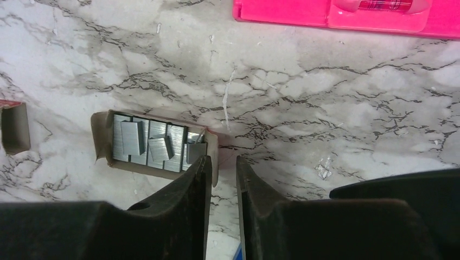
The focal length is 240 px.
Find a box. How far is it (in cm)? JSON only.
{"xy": [13, 111], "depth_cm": 17.1}
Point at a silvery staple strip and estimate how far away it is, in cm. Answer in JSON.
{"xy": [176, 131], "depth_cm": 16.6}
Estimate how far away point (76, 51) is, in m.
0.16
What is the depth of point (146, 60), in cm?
15.9
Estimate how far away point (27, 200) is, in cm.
20.2
